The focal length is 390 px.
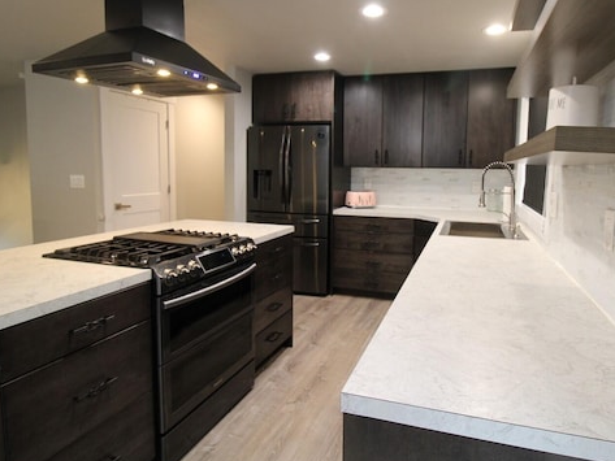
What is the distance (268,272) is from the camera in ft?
8.53

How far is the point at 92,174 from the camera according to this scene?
12.8 ft

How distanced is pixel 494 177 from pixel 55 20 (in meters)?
4.04

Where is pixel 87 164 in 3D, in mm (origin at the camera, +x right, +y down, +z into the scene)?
(-2068, -641, 3919)

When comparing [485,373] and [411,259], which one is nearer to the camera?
[485,373]

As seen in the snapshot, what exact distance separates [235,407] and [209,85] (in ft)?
5.90

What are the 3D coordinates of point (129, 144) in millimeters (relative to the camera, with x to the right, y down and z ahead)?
(-1810, -892, 4183)

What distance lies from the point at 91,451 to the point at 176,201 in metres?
3.66

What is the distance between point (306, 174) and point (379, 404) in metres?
3.48

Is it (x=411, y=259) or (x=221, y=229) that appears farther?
(x=411, y=259)

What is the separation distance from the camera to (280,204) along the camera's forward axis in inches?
164

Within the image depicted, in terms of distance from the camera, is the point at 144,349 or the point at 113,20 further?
the point at 113,20

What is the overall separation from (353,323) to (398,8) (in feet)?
8.16

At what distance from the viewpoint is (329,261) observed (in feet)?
13.7

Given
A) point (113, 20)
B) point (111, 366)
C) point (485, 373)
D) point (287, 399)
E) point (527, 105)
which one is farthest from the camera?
point (527, 105)

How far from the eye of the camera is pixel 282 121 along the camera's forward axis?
4.17m

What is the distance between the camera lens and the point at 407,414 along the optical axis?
668 millimetres

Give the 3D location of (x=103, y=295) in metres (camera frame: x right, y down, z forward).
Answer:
(-0.72, 0.23, 1.49)

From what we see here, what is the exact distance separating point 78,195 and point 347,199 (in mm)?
2697

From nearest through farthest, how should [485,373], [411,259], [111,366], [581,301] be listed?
[485,373], [581,301], [111,366], [411,259]

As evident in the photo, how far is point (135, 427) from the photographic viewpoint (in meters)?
1.68

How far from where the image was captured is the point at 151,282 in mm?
1678

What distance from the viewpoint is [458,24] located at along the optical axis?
253 cm
